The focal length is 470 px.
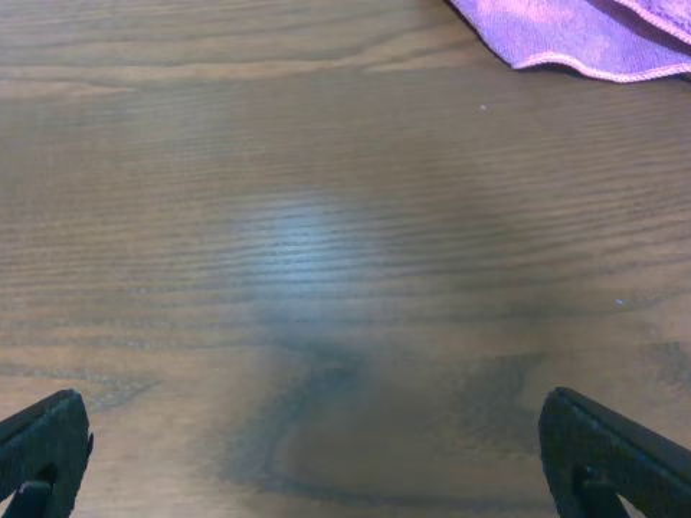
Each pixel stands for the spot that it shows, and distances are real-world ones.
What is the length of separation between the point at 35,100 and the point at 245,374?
0.719 ft

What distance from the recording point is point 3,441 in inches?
2.77

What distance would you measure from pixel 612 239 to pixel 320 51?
19.6 centimetres

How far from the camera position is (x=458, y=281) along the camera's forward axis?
21.2 centimetres

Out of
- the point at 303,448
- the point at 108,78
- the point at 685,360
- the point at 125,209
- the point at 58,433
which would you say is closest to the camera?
the point at 58,433

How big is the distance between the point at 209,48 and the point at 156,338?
0.20 metres

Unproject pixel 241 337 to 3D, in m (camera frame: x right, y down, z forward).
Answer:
(-0.045, 0.033, 0.196)

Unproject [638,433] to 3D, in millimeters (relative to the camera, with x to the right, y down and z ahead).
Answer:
(46, 27, 77)

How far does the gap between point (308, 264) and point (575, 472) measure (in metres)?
0.15

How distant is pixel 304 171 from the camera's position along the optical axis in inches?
9.54

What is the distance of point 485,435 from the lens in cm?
18.0

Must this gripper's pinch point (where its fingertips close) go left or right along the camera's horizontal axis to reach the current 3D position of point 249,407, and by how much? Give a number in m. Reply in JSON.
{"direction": "left", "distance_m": 0.030}

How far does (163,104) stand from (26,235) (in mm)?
105

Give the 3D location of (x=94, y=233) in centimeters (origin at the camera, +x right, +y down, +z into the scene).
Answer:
(-12.4, -1.2, 22.0)

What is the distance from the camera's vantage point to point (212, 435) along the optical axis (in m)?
0.18

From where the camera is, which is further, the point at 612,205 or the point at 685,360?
the point at 612,205

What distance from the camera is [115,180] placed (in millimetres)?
237

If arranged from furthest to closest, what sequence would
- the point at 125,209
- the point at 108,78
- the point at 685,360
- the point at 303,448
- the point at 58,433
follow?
1. the point at 108,78
2. the point at 125,209
3. the point at 685,360
4. the point at 303,448
5. the point at 58,433

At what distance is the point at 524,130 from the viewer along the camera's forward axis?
0.26m

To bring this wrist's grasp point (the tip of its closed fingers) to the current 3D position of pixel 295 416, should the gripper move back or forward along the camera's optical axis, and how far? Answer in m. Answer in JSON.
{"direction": "forward", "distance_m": 0.086}

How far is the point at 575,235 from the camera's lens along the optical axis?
227 mm

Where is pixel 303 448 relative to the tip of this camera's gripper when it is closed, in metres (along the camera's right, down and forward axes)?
(-0.008, 0.037, 0.080)

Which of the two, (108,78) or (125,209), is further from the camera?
(108,78)

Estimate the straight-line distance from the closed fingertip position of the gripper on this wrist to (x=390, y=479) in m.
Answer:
0.09

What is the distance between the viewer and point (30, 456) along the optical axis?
3.01 inches

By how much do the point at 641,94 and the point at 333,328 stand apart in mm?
224
